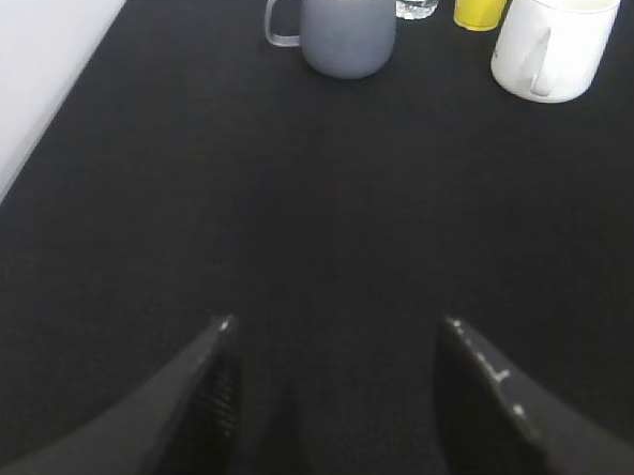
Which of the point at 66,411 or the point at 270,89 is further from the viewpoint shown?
the point at 270,89

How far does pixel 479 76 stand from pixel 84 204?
360mm

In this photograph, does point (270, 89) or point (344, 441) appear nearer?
point (344, 441)

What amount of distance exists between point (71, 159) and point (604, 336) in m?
0.394

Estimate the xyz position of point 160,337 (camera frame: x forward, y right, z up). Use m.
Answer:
(0.316, -0.092, -0.059)

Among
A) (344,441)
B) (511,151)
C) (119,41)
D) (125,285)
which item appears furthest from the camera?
(119,41)

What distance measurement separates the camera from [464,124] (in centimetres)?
44.3

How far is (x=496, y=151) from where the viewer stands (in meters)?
0.421

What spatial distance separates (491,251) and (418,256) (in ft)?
0.163

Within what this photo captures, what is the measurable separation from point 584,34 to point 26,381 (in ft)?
1.517

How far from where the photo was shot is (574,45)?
1.388 ft

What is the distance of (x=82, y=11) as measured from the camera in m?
0.517

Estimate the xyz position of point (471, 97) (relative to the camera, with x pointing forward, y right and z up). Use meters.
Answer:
(0.467, 0.139, 0.125)

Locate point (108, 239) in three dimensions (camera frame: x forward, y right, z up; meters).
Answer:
(0.364, -0.142, -0.001)

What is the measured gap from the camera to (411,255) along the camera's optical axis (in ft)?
1.162

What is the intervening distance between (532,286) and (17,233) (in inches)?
13.62

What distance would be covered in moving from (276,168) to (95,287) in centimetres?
15.4

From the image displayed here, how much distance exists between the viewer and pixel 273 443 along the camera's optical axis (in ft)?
0.911

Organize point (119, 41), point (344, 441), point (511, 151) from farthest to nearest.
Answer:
point (119, 41) → point (511, 151) → point (344, 441)

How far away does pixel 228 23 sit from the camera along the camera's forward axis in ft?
1.802

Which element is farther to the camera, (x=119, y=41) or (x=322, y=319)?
(x=119, y=41)

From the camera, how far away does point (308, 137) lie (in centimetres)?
43.2

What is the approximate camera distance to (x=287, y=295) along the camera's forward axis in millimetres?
334
